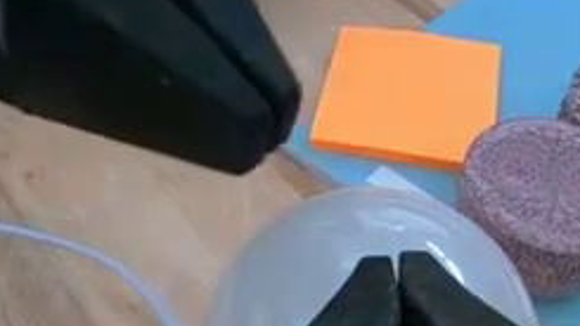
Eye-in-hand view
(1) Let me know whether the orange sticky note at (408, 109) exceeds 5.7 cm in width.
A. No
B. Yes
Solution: B
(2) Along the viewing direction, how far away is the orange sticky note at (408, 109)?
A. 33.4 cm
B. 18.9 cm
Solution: A
